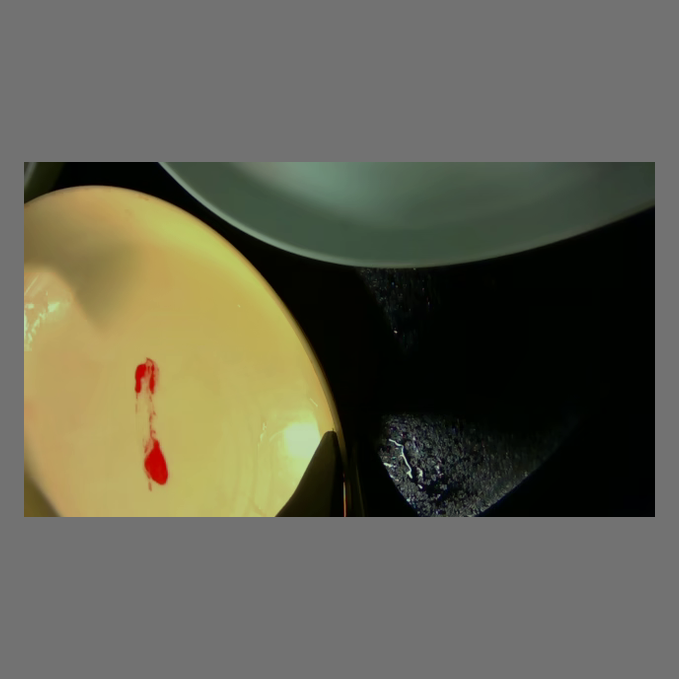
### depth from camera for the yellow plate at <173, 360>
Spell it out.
eleven centimetres

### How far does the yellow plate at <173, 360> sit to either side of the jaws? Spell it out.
six centimetres left

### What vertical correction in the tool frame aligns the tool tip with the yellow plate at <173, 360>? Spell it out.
two centimetres up

